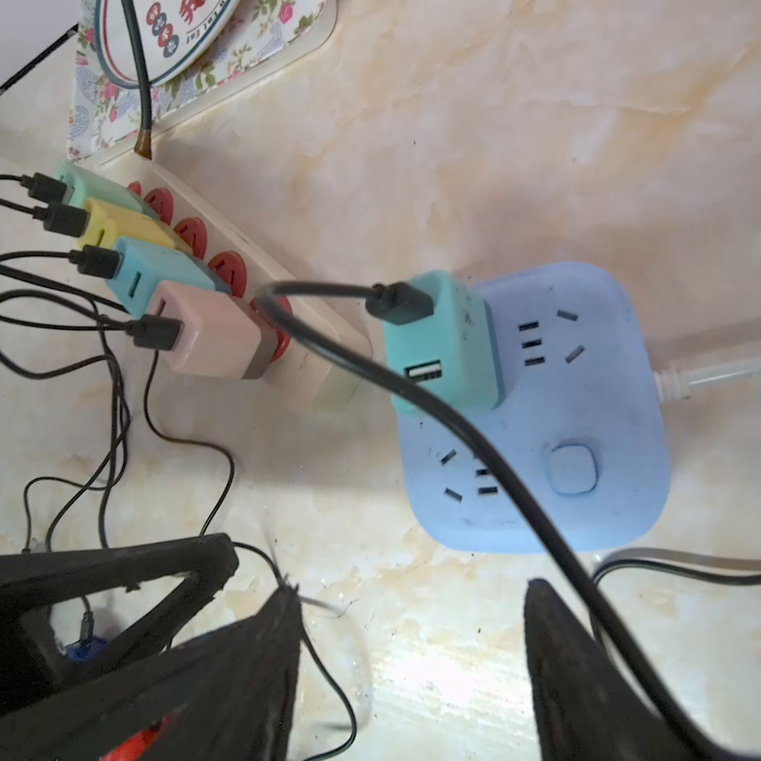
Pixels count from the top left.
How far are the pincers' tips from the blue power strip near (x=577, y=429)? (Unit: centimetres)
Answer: Approx. 8.6 cm.
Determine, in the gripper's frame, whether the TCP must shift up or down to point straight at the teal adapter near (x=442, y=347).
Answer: Up.
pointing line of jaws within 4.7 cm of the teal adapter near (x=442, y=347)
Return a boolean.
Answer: True
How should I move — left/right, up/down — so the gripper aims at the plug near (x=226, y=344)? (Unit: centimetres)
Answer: Left 8.5 cm, up 1.0 cm.
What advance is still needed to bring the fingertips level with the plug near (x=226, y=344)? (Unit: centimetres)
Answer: Approx. 11.2 cm.
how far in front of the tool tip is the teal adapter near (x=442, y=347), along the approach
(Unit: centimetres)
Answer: Approx. 5.5 cm.
